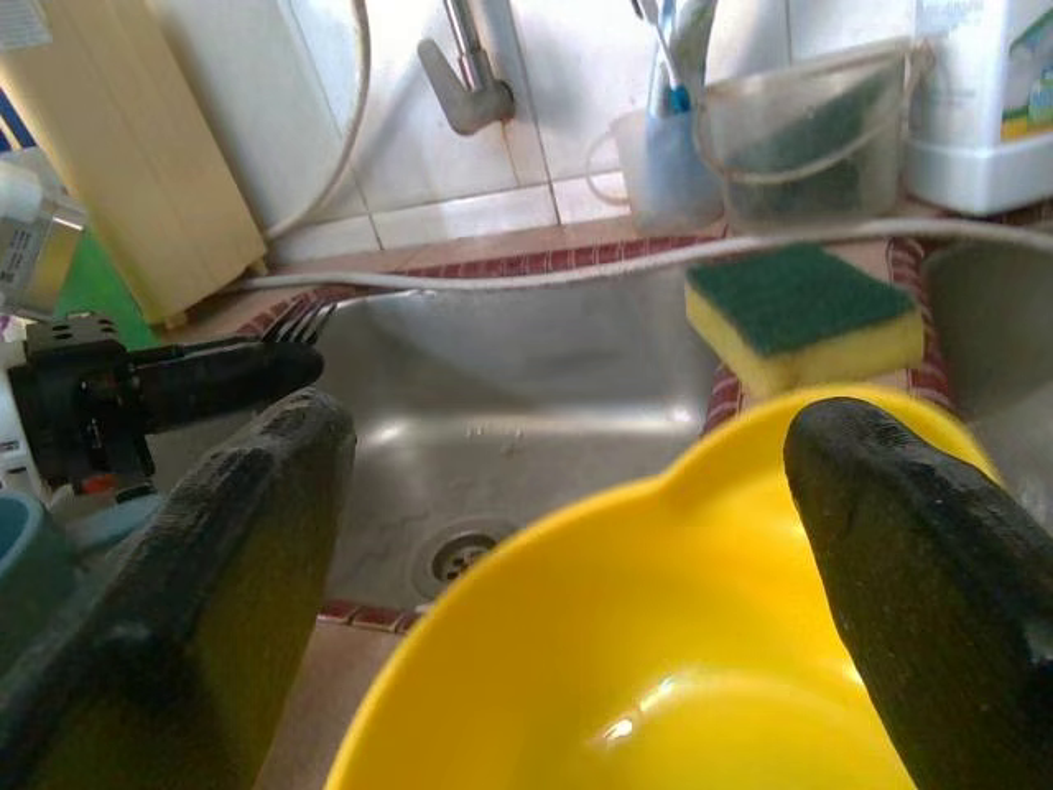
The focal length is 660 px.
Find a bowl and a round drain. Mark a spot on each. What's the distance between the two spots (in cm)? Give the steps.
Bowl: pixel (655, 650), depth ~ 13.6 cm
Round drain: pixel (458, 543), depth ~ 51.2 cm
Gap in the image plane ~ 10.8 cm
Depth gap = 51.2 - 13.6 = 37.6 cm
Total distance = sqrt(gap in the image plane**2 + depth gap**2) = sqrt(10.8**2 + 37.6**2) = 39.1 cm
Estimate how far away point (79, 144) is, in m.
0.505
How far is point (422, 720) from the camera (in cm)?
12.3
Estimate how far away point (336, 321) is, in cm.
58.8
